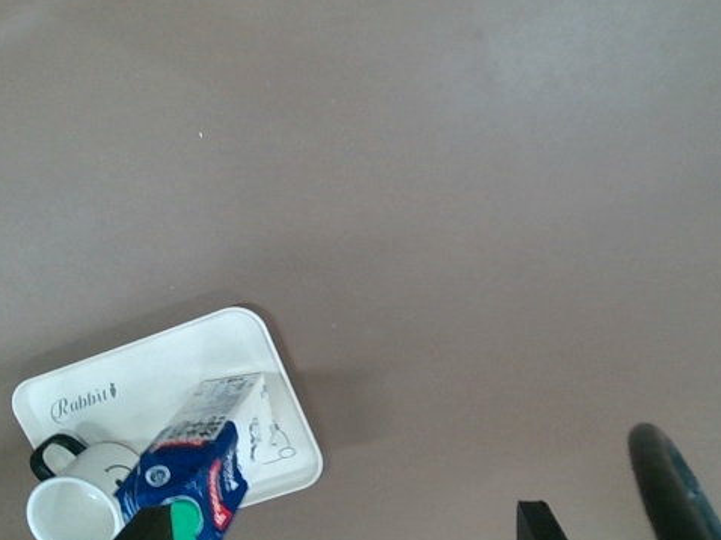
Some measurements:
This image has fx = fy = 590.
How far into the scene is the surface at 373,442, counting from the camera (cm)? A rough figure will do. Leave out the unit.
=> 64
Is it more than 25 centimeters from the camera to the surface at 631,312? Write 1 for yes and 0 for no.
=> 1
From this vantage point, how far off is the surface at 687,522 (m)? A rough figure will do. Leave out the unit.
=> 0.09
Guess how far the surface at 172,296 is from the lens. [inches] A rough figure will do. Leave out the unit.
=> 25
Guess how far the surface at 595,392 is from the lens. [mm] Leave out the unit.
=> 605
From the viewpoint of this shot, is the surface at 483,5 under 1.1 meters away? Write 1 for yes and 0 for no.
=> 1
